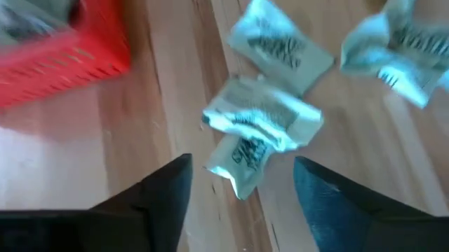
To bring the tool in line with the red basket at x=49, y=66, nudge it left.
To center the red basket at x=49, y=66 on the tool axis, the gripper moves 3.9in to the left and 1.8in up.
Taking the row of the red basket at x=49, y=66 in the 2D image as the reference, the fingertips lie below it.
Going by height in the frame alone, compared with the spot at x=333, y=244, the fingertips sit higher.
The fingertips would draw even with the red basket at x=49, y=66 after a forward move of 0.8in.
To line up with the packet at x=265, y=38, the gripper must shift right.
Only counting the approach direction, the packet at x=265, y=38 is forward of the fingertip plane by 2.0in.
